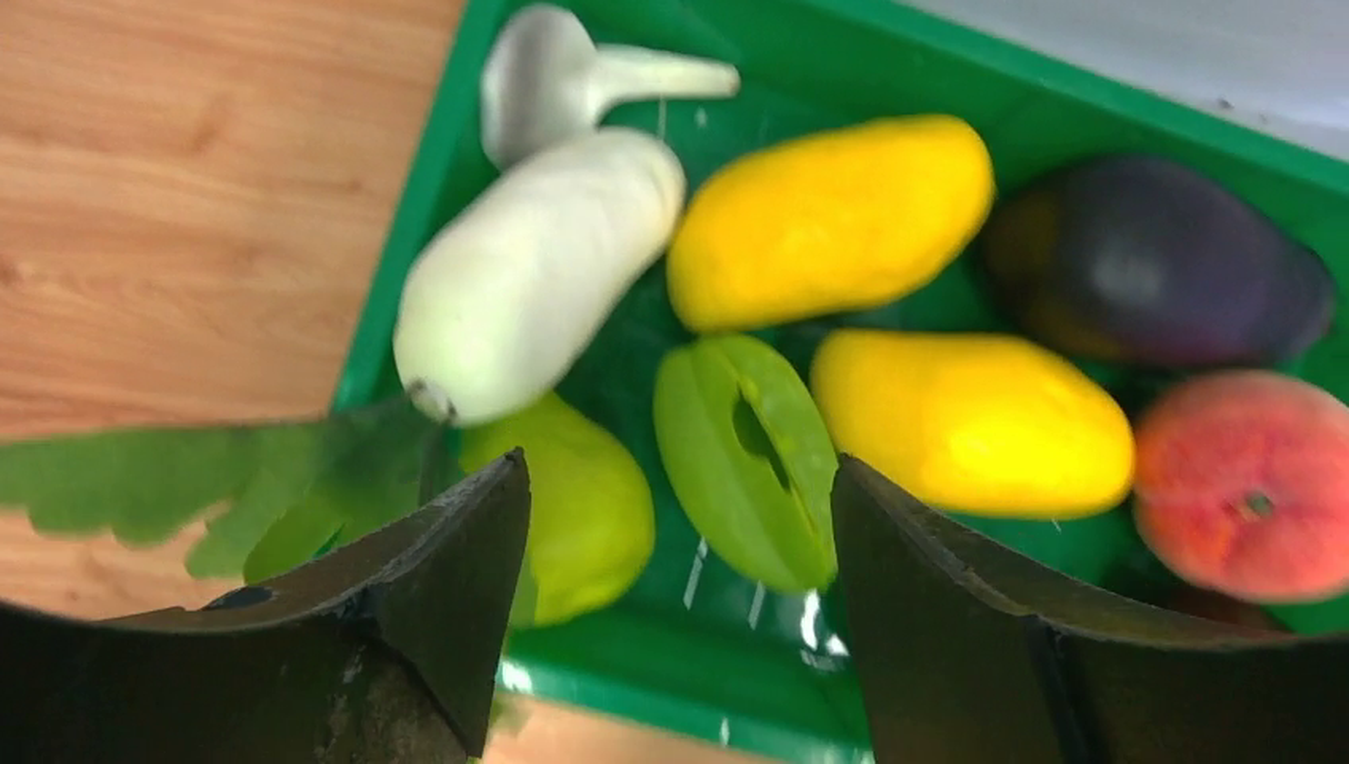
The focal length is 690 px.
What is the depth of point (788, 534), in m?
0.230
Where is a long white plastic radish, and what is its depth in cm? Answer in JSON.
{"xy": [533, 271], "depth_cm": 19.4}
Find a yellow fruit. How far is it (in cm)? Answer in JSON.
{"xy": [828, 223], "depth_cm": 22.5}
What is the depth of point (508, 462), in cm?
13.5
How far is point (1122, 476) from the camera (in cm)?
23.9
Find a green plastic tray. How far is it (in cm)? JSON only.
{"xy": [1114, 112], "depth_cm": 22.8}
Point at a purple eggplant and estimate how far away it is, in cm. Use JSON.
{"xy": [1162, 263], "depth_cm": 21.7}
